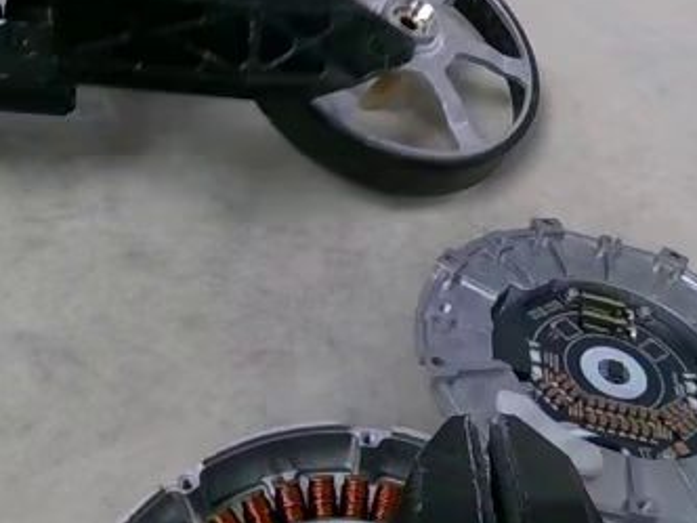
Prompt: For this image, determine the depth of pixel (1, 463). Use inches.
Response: 6.2

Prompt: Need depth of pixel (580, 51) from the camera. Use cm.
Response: 24.4

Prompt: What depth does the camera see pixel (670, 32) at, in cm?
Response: 25.3

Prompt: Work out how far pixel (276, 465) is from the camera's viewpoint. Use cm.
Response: 12.3

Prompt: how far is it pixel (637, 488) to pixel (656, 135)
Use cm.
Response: 12.1

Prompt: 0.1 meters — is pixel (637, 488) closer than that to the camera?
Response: nope

